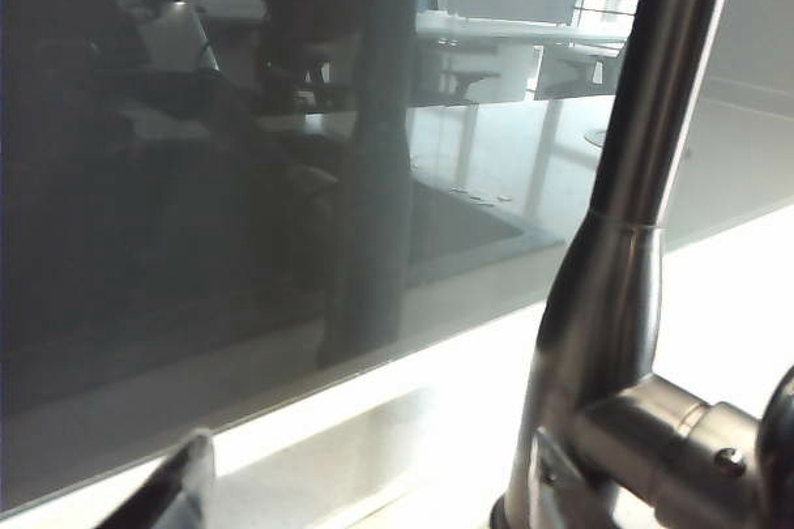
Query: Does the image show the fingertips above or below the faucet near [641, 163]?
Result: below
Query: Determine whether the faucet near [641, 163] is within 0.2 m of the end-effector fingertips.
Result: yes
